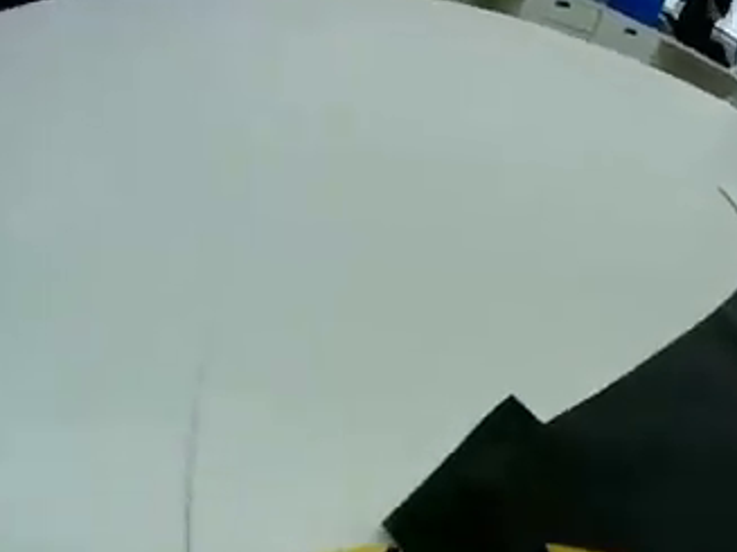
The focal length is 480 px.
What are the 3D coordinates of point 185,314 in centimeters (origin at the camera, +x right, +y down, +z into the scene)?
(-8.2, 1.4, 20.0)

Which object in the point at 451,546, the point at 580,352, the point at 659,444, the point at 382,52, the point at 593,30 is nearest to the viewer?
the point at 451,546

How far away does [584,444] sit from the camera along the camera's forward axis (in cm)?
16.3

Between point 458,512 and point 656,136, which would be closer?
point 458,512

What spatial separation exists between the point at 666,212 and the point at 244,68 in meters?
0.378

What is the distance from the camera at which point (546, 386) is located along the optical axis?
0.188 m

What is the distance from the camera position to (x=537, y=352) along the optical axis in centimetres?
20.2

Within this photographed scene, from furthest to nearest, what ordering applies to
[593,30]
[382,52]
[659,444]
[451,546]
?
[593,30] > [382,52] > [659,444] > [451,546]

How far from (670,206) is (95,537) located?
1.416ft

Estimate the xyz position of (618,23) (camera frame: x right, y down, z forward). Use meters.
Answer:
(1.161, -1.345, 1.920)

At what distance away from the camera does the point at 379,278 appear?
8.93 inches

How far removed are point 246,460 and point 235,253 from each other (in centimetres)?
10.6

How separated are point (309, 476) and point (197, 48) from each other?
436 mm

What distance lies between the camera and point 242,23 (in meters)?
0.493

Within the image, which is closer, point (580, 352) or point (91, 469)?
point (91, 469)

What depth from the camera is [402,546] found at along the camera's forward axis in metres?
0.133

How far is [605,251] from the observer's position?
268mm

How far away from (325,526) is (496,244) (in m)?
0.172

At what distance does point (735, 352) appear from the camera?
21.2cm

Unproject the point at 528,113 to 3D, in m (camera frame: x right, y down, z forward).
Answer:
(0.140, -0.154, 0.404)

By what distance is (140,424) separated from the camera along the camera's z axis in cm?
16.2

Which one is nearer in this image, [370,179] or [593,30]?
[370,179]

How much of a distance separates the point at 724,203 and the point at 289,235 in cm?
41.9
